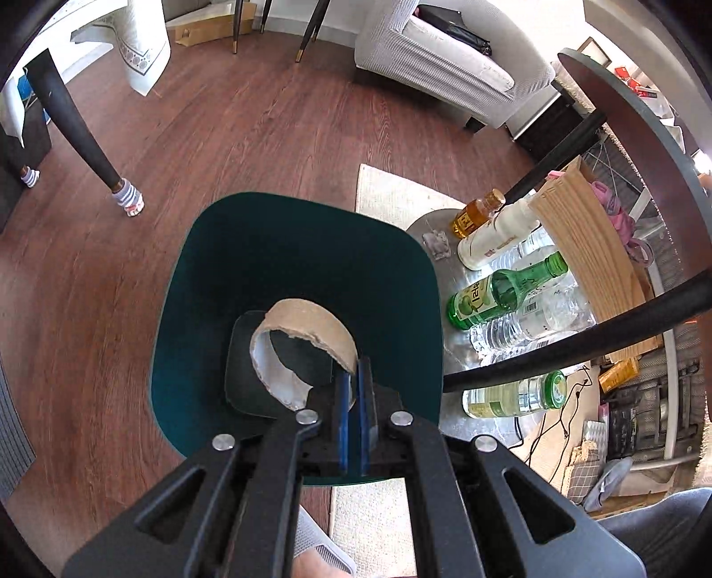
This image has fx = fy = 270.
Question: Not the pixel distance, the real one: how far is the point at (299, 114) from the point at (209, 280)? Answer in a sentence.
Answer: My estimate is 0.669m.

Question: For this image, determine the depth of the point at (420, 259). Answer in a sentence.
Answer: The point at (420, 259) sits about 0.255m away.

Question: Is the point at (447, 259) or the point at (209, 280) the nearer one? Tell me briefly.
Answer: The point at (209, 280).

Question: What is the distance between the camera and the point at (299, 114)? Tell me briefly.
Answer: 0.682m.

